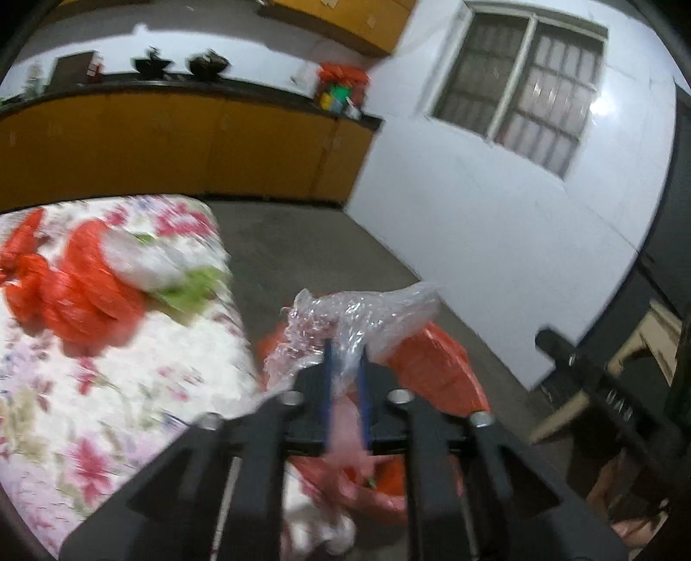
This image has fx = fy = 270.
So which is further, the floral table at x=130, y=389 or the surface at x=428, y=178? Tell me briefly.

The surface at x=428, y=178 sits farther back.

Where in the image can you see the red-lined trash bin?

x=436, y=358

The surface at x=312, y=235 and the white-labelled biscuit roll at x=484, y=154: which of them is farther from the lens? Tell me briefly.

I can't spot any white-labelled biscuit roll.

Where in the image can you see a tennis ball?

I can't tell, because I don't see any tennis ball.

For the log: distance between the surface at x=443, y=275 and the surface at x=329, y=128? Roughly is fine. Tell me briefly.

Best guess: 4 feet.

